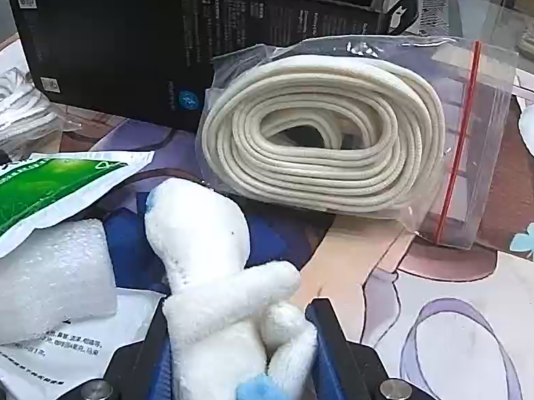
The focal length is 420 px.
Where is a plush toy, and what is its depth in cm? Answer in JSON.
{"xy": [229, 317], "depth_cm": 10.1}
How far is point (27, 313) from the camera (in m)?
0.113
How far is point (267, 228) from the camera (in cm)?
15.9
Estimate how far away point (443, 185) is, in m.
0.143
